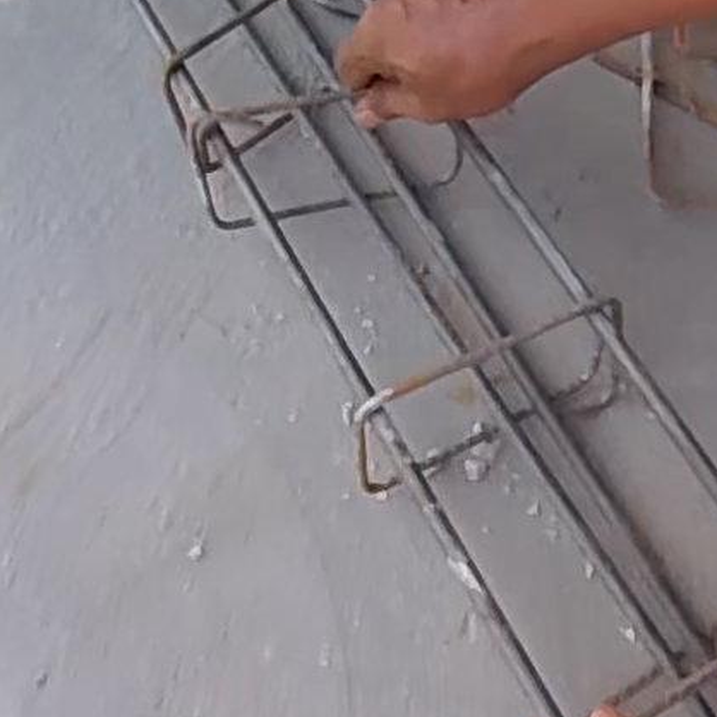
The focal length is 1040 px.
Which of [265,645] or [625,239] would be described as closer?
[265,645]

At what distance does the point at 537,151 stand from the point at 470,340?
132 millimetres

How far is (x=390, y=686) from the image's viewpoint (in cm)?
55.0

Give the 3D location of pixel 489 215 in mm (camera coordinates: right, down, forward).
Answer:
(77, -86, 616)

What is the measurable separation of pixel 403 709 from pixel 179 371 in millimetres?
217

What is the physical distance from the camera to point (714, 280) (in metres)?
0.628

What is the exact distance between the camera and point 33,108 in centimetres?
64.3

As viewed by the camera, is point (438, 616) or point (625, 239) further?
point (625, 239)

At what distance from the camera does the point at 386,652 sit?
1.819ft

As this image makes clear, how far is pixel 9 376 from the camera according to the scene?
58.7cm

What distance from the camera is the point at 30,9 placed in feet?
2.187

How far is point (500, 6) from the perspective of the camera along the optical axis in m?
0.459

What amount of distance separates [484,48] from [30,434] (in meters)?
0.323

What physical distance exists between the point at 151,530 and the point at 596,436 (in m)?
0.248

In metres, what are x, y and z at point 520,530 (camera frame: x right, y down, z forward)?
(0.085, 0.090, 0.570)

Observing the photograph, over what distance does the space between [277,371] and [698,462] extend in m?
0.229

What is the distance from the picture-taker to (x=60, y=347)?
593 mm

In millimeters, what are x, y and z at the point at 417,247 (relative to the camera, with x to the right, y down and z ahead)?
(34, -66, 614)

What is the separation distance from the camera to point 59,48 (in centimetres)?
65.9

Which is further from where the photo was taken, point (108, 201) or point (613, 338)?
point (108, 201)

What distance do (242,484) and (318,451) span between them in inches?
1.78
